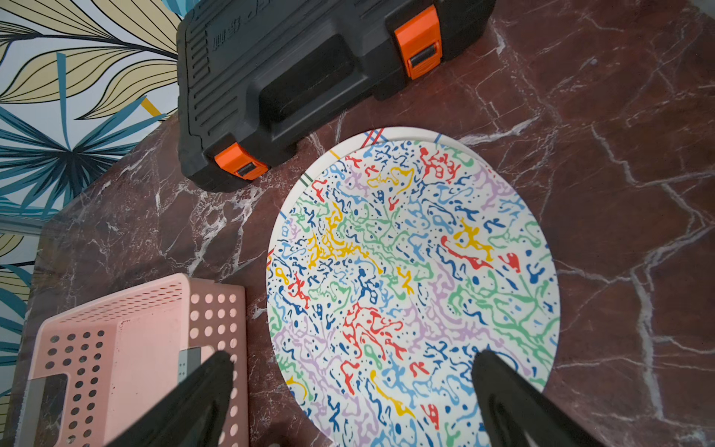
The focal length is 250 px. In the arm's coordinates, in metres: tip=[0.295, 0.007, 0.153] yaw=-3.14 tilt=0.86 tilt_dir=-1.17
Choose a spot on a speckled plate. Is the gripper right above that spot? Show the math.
Speckled plate: pixel (410, 276)
Spot straight below the gripper: (417, 333)
Error right in the image: about -0.003 m
Error up in the image: about 0.043 m
Image right, in the arm's axes = (cos(yaw), sin(yaw)) = (cos(-3.14), sin(-3.14)) = (-1.000, -0.002)
Image up, in the arm's axes = (-sin(yaw), cos(yaw)) = (0.002, -1.000)
Move = error right * image right + error up * image up = -0.003 * (-1.000, -0.002) + 0.043 * (0.002, -1.000) = (0.003, -0.043) m
Goal = tip + move = (0.295, 0.007) + (0.003, -0.043) = (0.298, -0.036) m
Distance to move = sqrt(0.003^2 + (-0.043)^2) = 0.043 m
Lined up (within 0.02 m)? 0.043 >= 0.02, so no
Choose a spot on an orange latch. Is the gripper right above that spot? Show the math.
Orange latch: pixel (418, 34)
Spot straight below the gripper: (417, 333)
Error right in the image: about 0.026 m
Error up in the image: about 0.233 m
Image right, in the arm's axes = (cos(yaw), sin(yaw)) = (cos(-3.14), sin(-3.14)) = (-1.000, -0.002)
Image up, in the arm's axes = (-sin(yaw), cos(yaw)) = (0.002, -1.000)
Move = error right * image right + error up * image up = 0.026 * (-1.000, -0.002) + 0.233 * (0.002, -1.000) = (-0.026, -0.233) m
Goal = tip + move = (0.295, 0.007) + (-0.026, -0.233) = (0.269, -0.226) m
Distance to move = sqrt((-0.026)^2 + (-0.233)^2) = 0.234 m
Lined up (within 0.02 m)? 0.234 >= 0.02, so no
